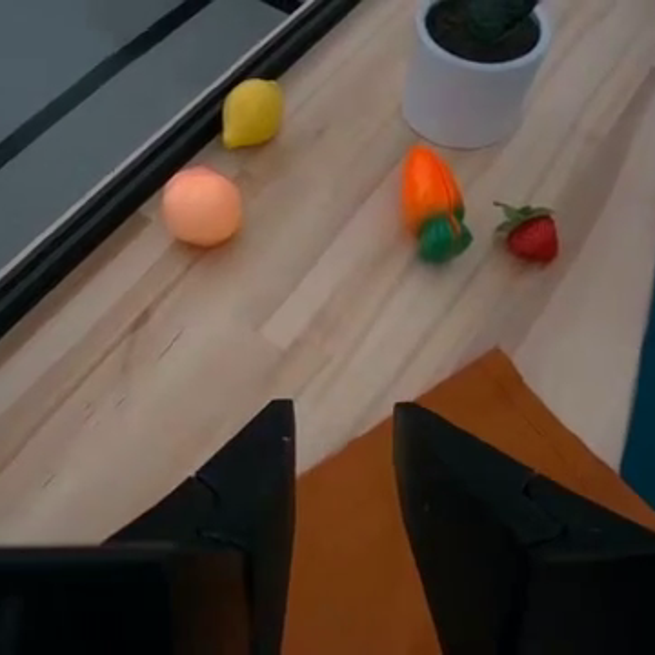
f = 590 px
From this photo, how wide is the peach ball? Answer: I'd say 2.0in.
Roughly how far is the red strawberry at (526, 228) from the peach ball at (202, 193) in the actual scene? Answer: Looks like 8.5in.
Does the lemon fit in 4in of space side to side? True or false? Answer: true
